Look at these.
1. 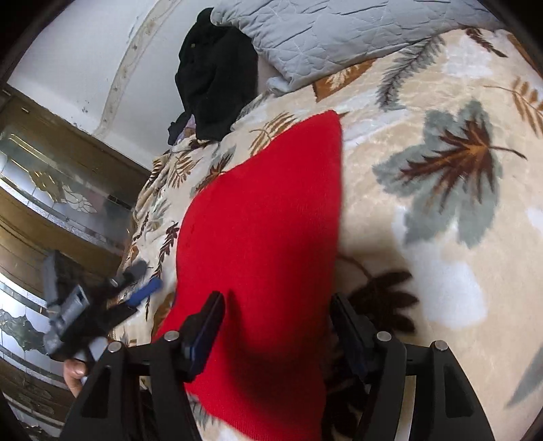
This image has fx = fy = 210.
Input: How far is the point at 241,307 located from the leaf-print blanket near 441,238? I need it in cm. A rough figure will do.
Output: ~14 cm.
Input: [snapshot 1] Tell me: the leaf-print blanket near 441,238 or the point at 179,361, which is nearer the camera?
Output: The point at 179,361.
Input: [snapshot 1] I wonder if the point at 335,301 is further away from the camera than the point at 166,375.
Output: Yes.
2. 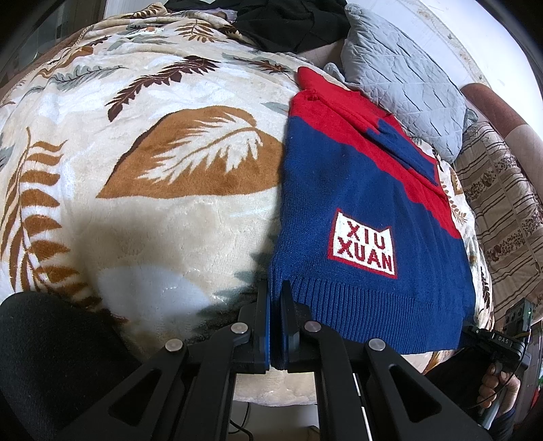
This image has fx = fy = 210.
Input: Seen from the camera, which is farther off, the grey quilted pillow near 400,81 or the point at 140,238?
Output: The grey quilted pillow near 400,81.
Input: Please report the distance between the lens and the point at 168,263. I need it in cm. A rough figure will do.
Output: ~10 cm.
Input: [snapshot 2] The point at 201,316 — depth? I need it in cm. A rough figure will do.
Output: ~10 cm.
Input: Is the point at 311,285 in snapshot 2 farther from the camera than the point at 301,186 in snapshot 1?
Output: No.
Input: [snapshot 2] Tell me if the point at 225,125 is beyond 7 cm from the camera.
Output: Yes.
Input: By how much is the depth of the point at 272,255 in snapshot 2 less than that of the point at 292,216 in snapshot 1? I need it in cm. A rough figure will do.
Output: 2 cm.
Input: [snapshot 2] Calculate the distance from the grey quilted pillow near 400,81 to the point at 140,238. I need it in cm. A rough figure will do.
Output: ~66 cm.
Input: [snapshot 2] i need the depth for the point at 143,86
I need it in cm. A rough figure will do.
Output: ~15 cm.
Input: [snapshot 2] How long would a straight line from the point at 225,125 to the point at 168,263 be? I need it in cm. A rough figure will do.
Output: ~13 cm.
